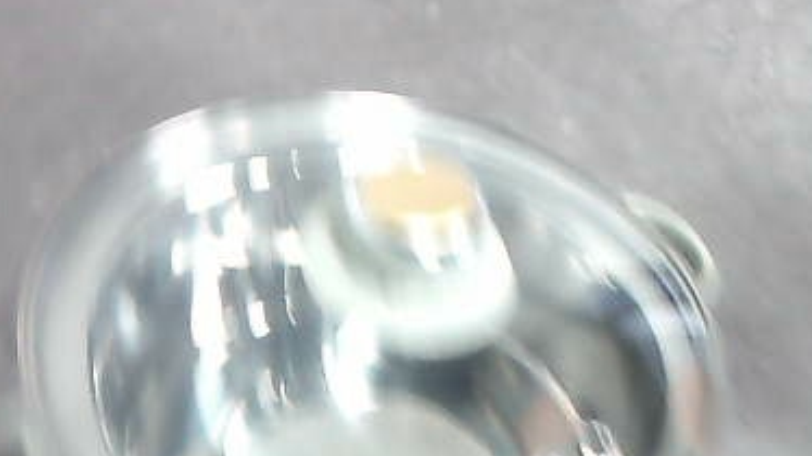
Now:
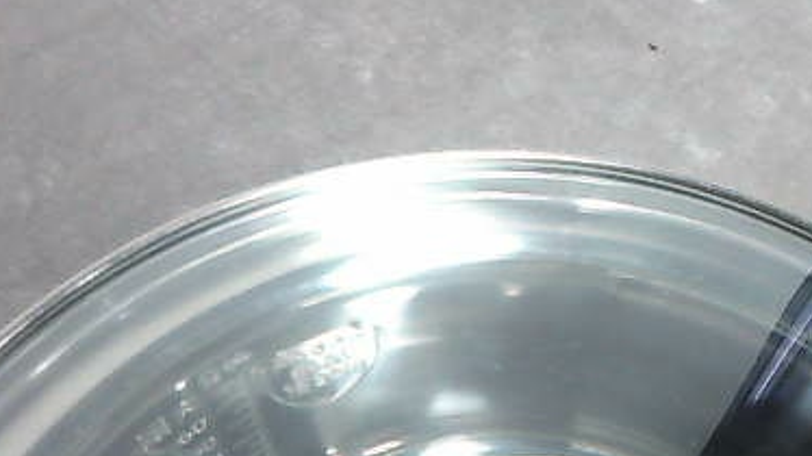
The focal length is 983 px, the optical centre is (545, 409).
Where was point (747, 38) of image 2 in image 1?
[599, 157]
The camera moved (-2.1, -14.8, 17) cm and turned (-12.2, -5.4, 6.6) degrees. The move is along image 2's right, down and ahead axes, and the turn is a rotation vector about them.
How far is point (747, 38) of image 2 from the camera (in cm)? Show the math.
Match in image 1: (599, 157)
Lens distortion: small
Corrected for the turn = (599, 157) rotated by (12.2, 5.4, -6.6) degrees = (656, -97)
Disparity in y = -97 − 38 = -135 px
Pixels from centre = -97 − 409 = -506 px
Depth = (focal length × move down − pixels from centre × move ahead) ÷ disparity = (983 × (-14.8) − (-506) × 17) ÷ (-135) = (-14548.4 − (-8602)) ÷ (-135) = -5946.4 ÷ (-135) = 44.0 cm
